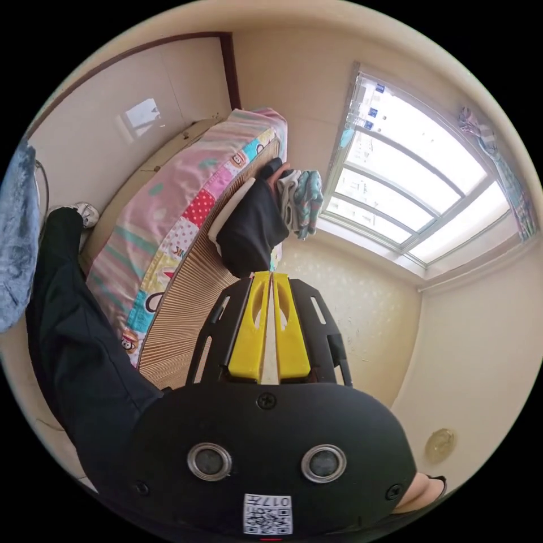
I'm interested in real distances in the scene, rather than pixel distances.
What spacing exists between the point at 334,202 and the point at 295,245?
3.066ft

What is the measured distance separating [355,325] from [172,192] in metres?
2.360

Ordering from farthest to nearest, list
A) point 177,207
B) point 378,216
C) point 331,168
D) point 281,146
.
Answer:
1. point 378,216
2. point 331,168
3. point 281,146
4. point 177,207

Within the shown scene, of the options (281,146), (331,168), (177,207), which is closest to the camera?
(177,207)

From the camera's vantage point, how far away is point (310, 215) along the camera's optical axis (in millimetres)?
898

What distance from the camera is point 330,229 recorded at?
2.380m

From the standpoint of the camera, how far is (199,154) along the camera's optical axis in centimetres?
57.8

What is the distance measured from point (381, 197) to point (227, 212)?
2181 millimetres

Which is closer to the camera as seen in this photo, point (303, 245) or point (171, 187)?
point (171, 187)

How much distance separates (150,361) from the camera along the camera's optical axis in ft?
1.557

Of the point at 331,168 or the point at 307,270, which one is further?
the point at 307,270

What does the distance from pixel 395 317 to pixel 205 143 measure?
2.948 metres

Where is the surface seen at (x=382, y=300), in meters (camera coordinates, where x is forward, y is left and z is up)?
(2.105, -1.667, -0.361)

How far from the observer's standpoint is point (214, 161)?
1.850 ft

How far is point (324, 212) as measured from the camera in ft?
7.886

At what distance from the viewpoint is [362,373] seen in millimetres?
1714

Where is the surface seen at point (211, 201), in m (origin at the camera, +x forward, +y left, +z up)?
(0.559, 0.248, 0.296)

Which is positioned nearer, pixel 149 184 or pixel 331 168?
pixel 149 184

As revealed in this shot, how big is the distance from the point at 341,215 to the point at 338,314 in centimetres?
158.7

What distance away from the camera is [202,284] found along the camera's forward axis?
0.726m

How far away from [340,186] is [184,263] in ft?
7.323

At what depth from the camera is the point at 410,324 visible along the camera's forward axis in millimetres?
1900

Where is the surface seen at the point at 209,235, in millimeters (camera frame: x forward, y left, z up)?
(602, 264, 169)
